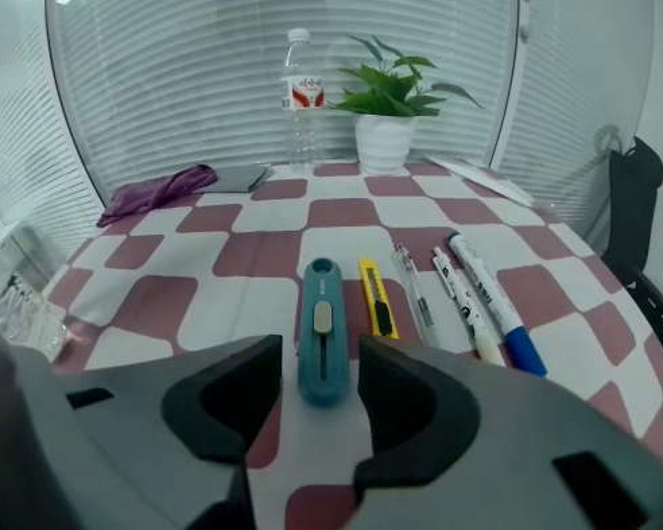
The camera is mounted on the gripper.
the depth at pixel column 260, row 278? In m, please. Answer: 0.17 metres
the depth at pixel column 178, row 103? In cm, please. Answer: 28 centimetres
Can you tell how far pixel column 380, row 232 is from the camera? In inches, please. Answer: 8 inches
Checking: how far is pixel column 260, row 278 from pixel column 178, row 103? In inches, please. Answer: 17 inches
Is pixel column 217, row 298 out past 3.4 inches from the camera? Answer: yes
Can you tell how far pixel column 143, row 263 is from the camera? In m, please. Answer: 0.18 metres
